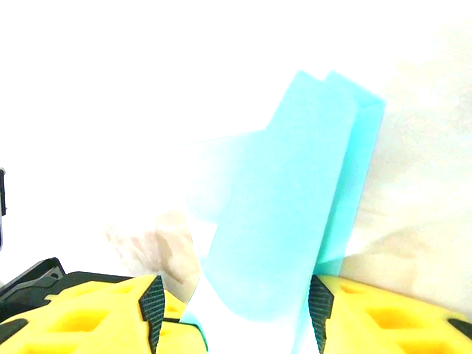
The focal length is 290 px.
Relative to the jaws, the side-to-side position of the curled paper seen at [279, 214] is 0.01 m right.
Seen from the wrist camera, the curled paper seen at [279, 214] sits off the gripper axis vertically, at 0.03 m up.
